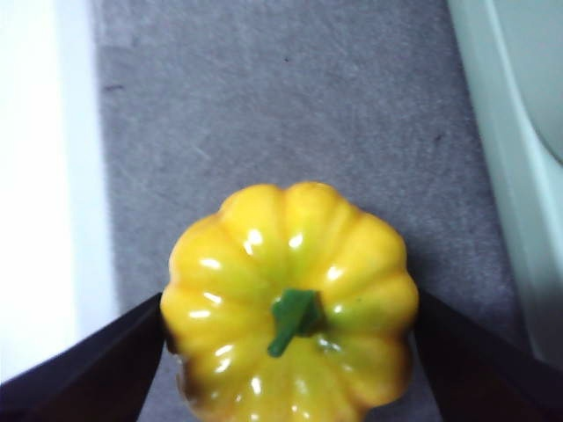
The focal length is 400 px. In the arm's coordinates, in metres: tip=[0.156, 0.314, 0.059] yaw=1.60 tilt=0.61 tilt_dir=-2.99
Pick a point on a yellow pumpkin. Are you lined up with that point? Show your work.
Yellow pumpkin: pixel (290, 300)
Where the gripper would land if it went straight down: (291, 305)
Offset right in the image ≈ 0.002 m
Offset up in the image ≈ 0.001 m
Image right, in the arm's axes = (cos(yaw), sin(yaw)) = (cos(1.60), sin(1.60)) = (-0.029, 1.000)
Image up, in the arm's axes = (-sin(yaw), cos(yaw)) = (-1.000, -0.029)
Move = offset right · image right + offset up · image up = 0.002 · (-0.029, 1.000) + 0.001 · (-1.000, -0.029) = (-0.001, 0.002) m
New position = tip + move = (0.156, 0.314) + (-0.001, 0.002) = (0.155, 0.316) m
Length of the move = √((-0.001)² + 0.002²) = 0.002 m
Lined up (within 0.02 m)? 0.002 < 0.02, so yes
